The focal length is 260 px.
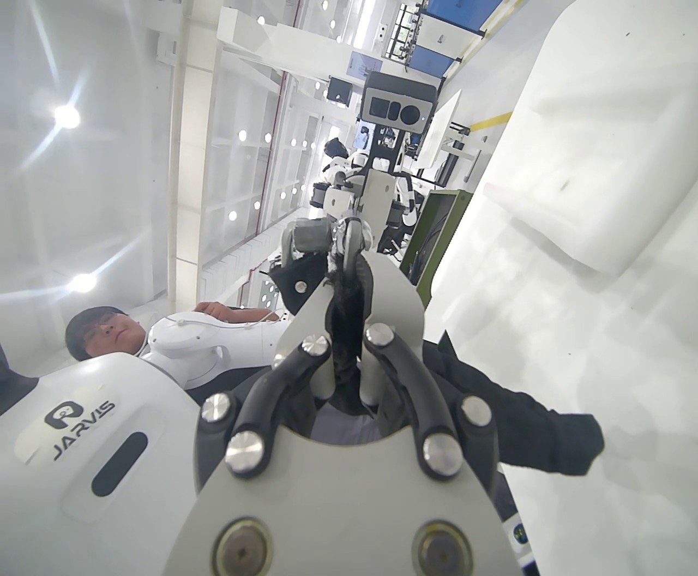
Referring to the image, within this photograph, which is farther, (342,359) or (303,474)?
(342,359)

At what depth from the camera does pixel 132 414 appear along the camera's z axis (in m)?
0.28

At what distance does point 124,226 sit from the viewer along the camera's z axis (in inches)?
142.54

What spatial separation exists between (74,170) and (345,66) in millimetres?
4247

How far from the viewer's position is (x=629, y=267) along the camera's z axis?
0.679 feet

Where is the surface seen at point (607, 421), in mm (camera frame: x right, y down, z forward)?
(201, 112, 188)

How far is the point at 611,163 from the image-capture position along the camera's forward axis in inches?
9.28

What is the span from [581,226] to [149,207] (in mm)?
5033

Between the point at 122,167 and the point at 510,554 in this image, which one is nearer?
the point at 510,554

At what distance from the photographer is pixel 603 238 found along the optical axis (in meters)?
0.20

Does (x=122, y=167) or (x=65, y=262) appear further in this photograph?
(x=122, y=167)

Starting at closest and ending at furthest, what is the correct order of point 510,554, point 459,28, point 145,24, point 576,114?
point 510,554 < point 576,114 < point 145,24 < point 459,28

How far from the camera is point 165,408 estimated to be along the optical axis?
317 mm

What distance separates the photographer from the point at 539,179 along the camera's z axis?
13.35 inches

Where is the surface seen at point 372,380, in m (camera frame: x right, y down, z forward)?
(0.008, 0.035, 0.090)

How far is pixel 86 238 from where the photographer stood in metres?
3.17

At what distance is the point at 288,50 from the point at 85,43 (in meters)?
2.84

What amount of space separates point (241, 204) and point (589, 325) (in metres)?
6.22

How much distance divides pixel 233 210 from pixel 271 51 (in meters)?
2.94

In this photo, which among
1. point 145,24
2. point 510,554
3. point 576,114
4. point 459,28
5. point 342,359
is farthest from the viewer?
point 459,28

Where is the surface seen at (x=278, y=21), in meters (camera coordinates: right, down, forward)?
(-1.277, -4.652, 4.441)

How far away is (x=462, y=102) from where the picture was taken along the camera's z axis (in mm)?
3780

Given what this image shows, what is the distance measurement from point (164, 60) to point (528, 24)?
14.541 feet
